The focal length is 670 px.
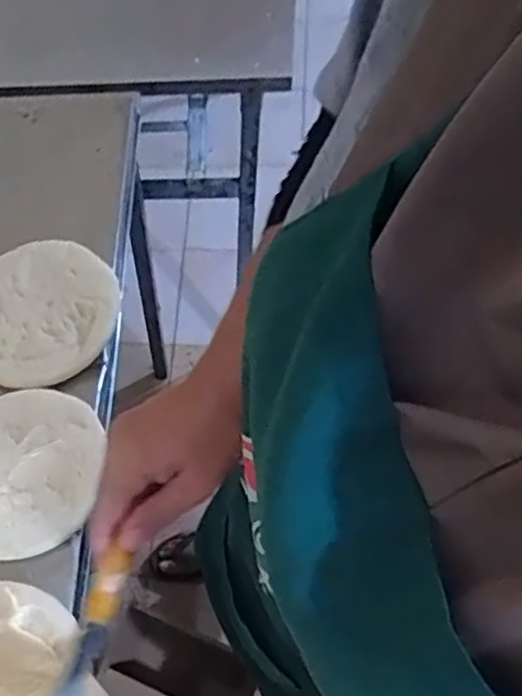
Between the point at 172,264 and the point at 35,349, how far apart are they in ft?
3.545

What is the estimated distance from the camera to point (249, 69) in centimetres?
198.2

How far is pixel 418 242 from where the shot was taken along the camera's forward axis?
246 millimetres

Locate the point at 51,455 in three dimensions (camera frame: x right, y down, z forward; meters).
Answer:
(-0.226, 0.117, 0.684)

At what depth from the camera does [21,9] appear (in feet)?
4.222

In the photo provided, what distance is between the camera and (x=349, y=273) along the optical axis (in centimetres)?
26.7

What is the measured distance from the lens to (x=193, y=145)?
1.263 meters

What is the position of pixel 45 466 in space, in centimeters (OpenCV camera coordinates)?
(-23.1, 12.8, 67.4)

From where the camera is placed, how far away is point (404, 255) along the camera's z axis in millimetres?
250

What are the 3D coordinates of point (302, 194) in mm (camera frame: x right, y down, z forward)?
(14, -67, 351)

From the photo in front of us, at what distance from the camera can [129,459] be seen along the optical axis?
0.409m

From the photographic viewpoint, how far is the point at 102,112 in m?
1.012

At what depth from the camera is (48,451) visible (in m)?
0.686
